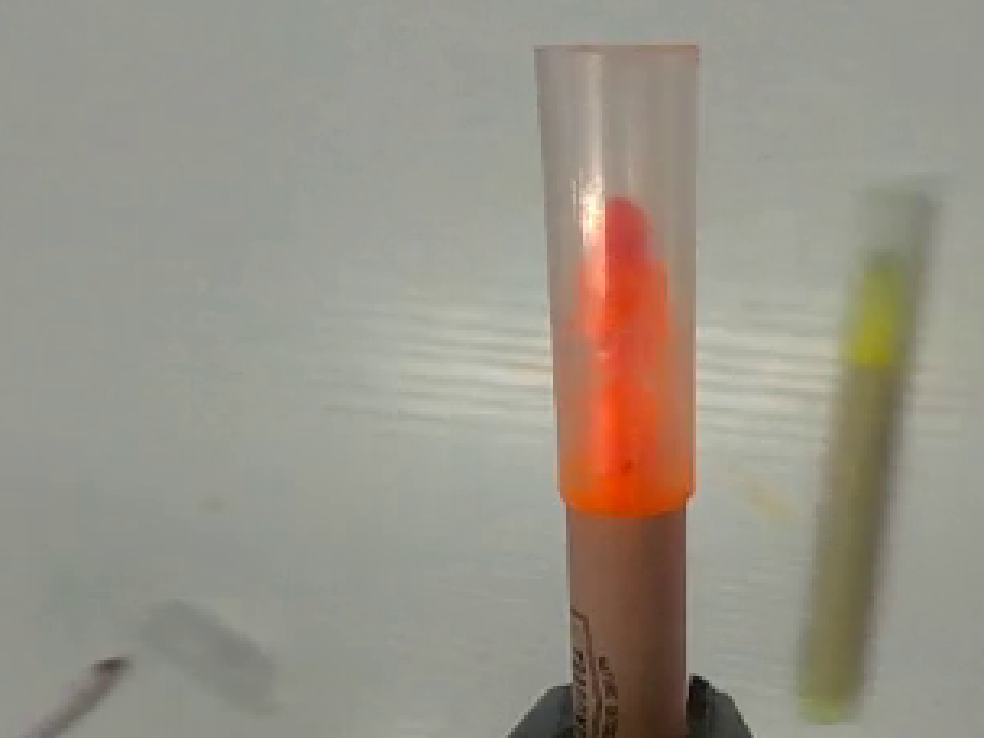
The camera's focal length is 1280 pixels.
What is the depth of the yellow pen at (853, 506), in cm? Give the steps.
True span ≈ 12.1 cm
Edges: (821, 721), (901, 189)
Span in the image = √((901 - 821)² + (721 - 189)²) = 538 px
Depth = focal length × true span / span in the image = 1280 × 12.1 / 538 = 28.8 cm
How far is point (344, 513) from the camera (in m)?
0.343
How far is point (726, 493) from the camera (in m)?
0.302
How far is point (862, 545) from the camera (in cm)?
28.8
